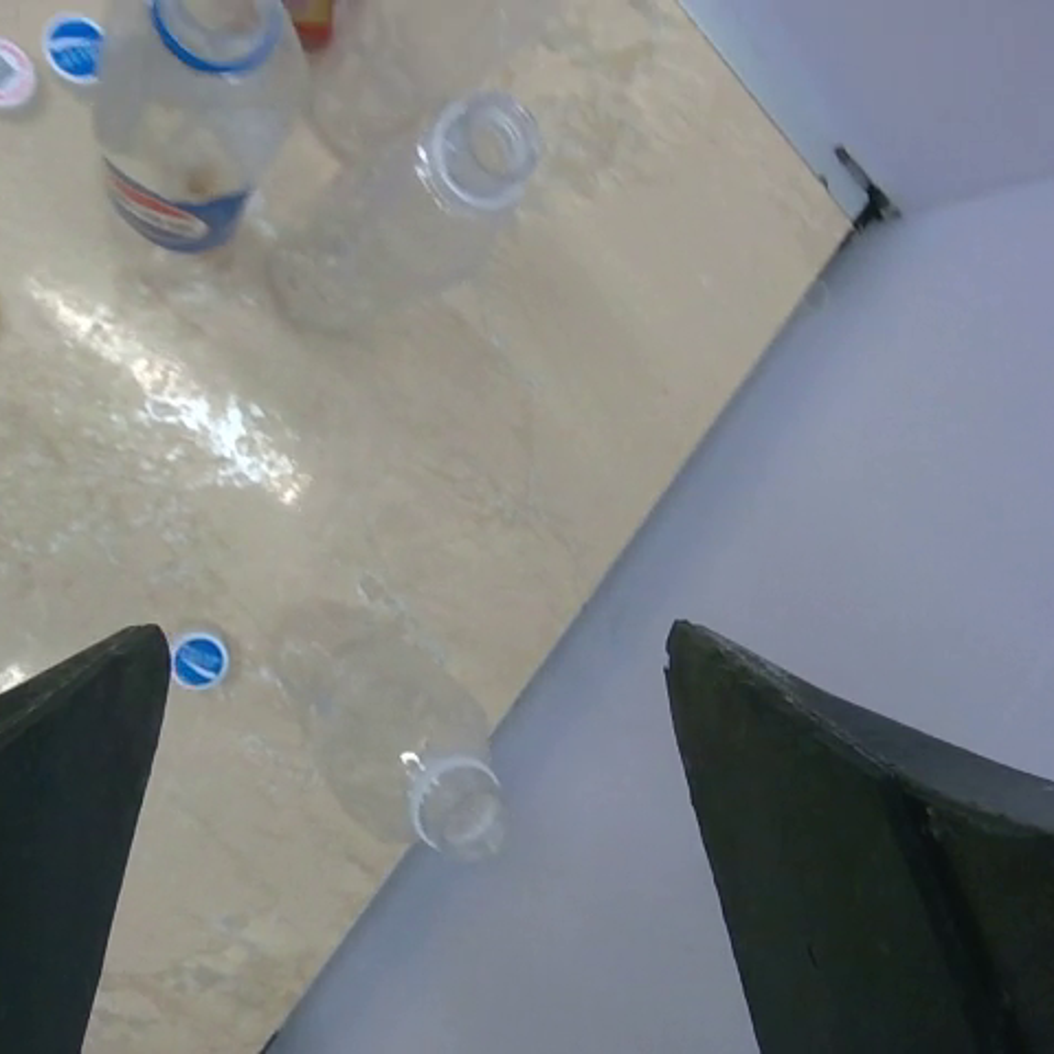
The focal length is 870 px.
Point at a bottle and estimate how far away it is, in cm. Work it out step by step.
Location: (402, 225)
Edge pixels: (376, 163), (452, 284)
Span in the image = sqrt((452 - 376)^2 + (284 - 163)^2) = 143 px
Actual span ≈ 5.1 cm
Depth = focal length * actual span / span in the image = 870 * 5.1 / 143 = 31.0 cm
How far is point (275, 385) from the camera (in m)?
0.443
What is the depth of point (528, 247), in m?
0.482
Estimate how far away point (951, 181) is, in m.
0.523
